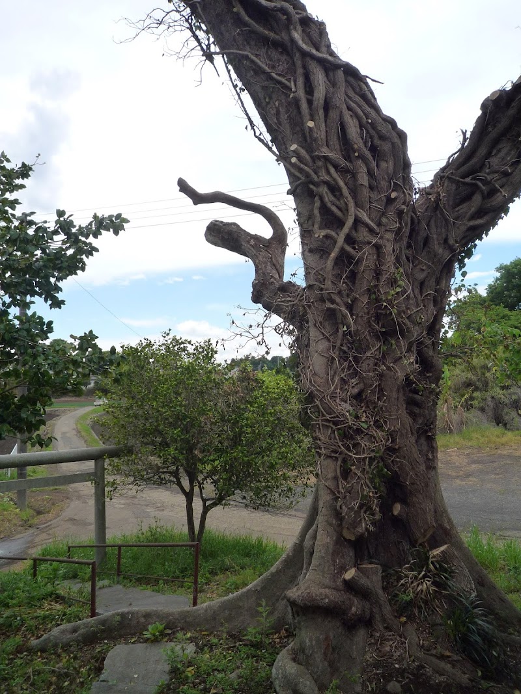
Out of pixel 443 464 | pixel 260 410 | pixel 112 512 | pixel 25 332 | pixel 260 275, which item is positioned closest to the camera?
pixel 25 332

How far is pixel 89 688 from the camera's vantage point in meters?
3.83

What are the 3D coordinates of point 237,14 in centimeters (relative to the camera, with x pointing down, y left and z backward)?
(-302, 21, -520)

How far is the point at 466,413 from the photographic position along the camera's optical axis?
65.9 ft

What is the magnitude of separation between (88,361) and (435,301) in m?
2.88

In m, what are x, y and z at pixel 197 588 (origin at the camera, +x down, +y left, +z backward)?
(2.43, 0.63, -5.74)

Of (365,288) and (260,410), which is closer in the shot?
(365,288)

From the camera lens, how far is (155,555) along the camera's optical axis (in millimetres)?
7414

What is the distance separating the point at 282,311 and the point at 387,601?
2.33 m

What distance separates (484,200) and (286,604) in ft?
12.3

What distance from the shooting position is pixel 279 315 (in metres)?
4.82

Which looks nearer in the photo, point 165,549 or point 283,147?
point 283,147

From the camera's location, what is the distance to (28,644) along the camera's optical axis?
4613 millimetres

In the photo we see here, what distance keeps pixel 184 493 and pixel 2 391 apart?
149 inches

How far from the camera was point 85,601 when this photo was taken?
528cm

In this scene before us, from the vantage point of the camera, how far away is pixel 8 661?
4312 mm

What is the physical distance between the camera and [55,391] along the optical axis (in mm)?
4488

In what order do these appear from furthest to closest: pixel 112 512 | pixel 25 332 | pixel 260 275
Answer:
pixel 112 512
pixel 260 275
pixel 25 332

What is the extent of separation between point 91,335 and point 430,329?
107 inches

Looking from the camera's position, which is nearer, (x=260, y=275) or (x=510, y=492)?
(x=260, y=275)

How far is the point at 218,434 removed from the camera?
6926 millimetres

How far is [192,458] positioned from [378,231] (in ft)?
12.4

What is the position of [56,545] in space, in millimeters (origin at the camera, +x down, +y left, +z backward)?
(2846, 2925, -8211)
